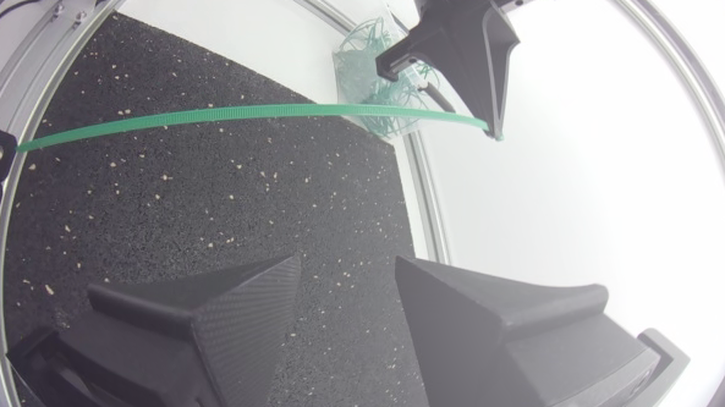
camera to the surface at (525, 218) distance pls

Estimated at 505 mm.

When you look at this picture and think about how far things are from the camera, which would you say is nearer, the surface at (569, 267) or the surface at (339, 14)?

Should be the surface at (569, 267).

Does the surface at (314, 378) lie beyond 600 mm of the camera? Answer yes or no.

No

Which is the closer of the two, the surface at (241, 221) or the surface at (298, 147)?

That would be the surface at (241, 221).

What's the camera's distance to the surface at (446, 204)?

The depth is 637 mm.

